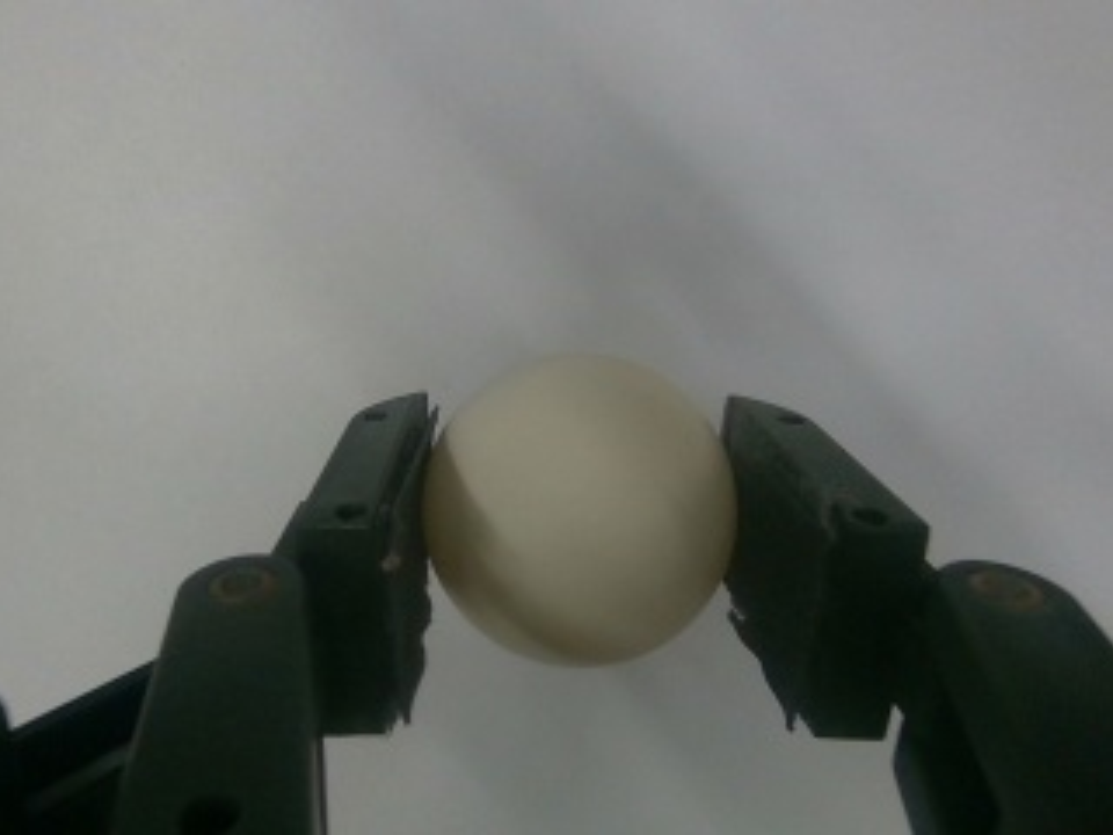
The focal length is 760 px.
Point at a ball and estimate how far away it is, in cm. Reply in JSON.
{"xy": [582, 513], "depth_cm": 8.8}
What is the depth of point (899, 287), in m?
0.178
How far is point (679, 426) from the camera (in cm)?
9.4
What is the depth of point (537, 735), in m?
0.171
